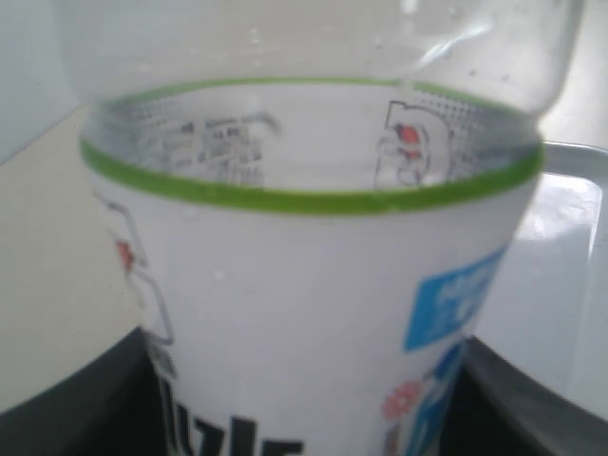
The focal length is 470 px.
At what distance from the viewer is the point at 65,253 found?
12.58 inches

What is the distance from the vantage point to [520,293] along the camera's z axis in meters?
0.218

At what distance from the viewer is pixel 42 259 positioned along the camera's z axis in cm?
31.8

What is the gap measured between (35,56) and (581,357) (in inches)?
19.05

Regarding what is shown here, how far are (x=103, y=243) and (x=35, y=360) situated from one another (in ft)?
0.294

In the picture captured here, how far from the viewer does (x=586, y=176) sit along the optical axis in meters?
0.253

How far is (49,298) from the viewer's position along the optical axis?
0.942 ft

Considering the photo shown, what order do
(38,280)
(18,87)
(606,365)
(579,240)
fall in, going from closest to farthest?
1. (606,365)
2. (579,240)
3. (38,280)
4. (18,87)

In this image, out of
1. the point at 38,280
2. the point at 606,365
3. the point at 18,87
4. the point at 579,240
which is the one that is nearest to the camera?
the point at 606,365

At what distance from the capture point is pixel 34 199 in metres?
0.381

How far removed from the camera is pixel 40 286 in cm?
29.8

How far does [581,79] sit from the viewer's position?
12.79 inches

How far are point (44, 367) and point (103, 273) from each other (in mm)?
66

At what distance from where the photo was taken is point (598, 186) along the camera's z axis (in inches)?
9.74

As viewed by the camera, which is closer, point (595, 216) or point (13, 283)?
point (595, 216)

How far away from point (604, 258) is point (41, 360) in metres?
0.288

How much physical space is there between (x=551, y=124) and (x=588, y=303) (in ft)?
0.447

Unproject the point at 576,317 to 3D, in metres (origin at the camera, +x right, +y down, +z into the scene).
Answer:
(0.118, 0.048, 0.203)

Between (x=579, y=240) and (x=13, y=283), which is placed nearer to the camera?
(x=579, y=240)

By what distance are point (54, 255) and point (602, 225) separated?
32.7cm

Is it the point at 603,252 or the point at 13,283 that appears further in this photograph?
the point at 13,283

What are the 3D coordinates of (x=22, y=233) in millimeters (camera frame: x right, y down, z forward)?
(-205, 19, 345)

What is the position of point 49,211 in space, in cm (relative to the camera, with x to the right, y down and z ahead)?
(-19.4, 0.3, 36.2)
